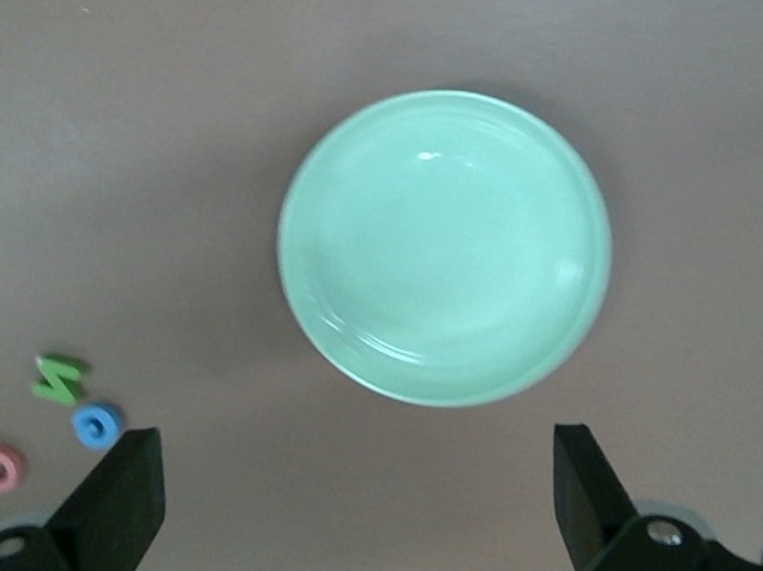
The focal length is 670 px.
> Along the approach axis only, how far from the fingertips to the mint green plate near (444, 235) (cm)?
Still 26.0 centimetres.
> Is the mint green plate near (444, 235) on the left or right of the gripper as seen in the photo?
Right, I think.
